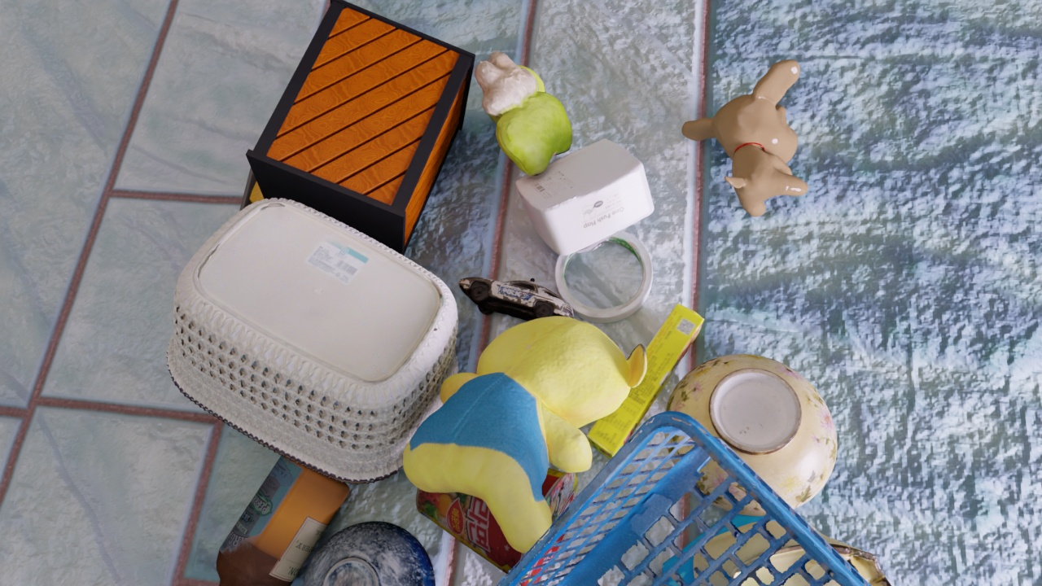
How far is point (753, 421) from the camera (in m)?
0.59
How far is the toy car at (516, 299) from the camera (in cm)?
70.4
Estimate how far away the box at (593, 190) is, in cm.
71.9
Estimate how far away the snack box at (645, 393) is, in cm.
66.6
